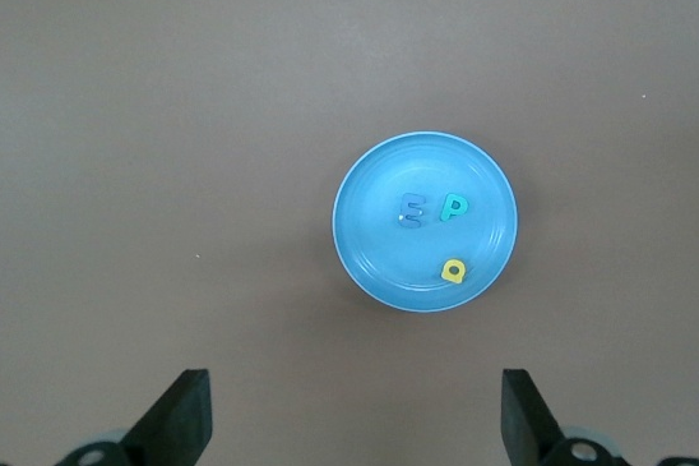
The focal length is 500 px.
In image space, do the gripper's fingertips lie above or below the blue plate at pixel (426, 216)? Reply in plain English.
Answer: In the image, the gripper's fingertips are below the blue plate at pixel (426, 216).
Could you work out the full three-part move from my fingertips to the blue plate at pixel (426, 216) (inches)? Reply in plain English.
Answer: To get to the blue plate at pixel (426, 216): 2.0 inches right, 0.1 inches up and 15.0 inches forward.
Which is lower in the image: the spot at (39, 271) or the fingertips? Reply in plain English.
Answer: The fingertips are lower in the image.
